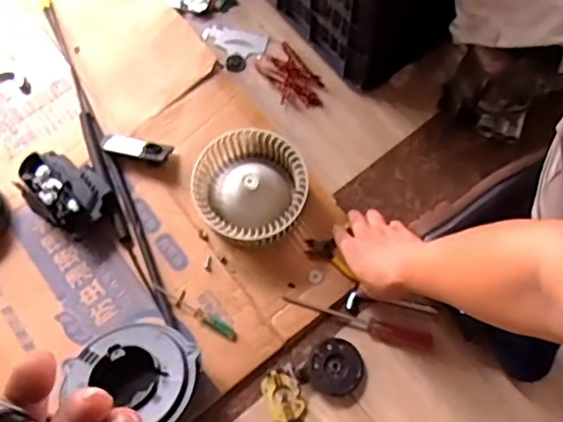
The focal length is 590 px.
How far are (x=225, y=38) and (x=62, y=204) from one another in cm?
35.7

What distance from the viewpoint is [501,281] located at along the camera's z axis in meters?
0.45

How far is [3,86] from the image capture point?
2.908 feet

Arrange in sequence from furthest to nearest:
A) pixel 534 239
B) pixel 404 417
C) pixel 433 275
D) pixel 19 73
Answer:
pixel 19 73 > pixel 404 417 > pixel 433 275 > pixel 534 239

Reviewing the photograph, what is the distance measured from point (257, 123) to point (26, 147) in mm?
328

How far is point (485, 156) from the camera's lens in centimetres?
84.6

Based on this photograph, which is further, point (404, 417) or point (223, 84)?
point (223, 84)

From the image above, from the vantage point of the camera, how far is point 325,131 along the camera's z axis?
0.87 meters

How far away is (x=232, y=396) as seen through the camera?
746 millimetres

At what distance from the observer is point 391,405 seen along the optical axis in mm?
739

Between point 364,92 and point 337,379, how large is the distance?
1.377ft

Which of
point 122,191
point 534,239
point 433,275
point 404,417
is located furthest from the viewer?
point 122,191

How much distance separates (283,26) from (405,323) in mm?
491

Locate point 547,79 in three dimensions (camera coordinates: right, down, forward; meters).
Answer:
(0.336, -0.166, 0.731)

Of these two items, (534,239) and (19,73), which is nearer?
(534,239)

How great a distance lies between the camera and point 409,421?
0.73 m

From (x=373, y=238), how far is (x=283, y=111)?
27.6 centimetres

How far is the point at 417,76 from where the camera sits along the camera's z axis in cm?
89.8

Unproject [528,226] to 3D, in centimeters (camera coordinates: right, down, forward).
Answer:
(18.8, 1.2, 44.2)

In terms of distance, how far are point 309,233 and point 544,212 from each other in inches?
13.52

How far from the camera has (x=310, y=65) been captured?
0.90m

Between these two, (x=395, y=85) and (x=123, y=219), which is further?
(x=395, y=85)

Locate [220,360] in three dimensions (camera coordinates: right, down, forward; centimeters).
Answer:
(-7.6, 18.7, 74.4)
